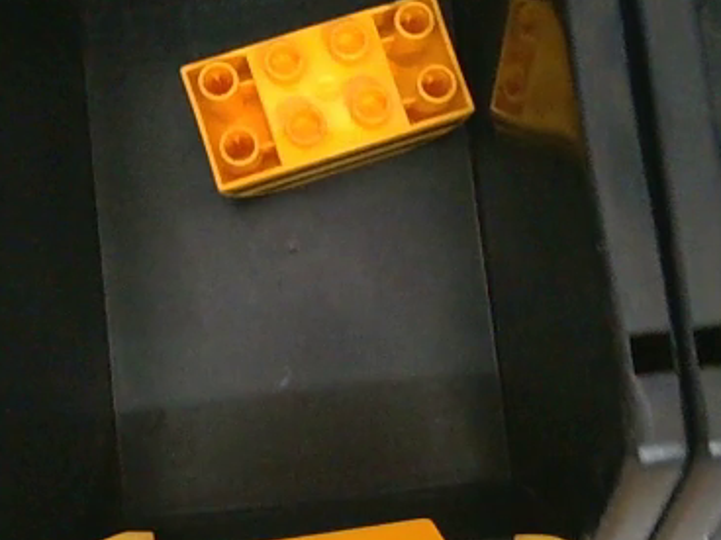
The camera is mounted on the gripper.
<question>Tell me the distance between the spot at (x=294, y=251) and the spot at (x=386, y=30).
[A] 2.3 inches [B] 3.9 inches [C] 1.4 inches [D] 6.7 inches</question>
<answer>A</answer>
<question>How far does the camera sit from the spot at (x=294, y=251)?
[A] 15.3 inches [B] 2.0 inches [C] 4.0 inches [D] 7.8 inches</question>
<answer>D</answer>
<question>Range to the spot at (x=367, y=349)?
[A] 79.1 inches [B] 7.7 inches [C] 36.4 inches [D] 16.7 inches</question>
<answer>B</answer>
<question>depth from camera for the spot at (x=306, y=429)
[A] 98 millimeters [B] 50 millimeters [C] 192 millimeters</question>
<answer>C</answer>
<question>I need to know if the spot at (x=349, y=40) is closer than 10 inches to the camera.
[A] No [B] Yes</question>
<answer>B</answer>
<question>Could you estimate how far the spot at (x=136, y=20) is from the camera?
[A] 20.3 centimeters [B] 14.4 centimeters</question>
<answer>A</answer>
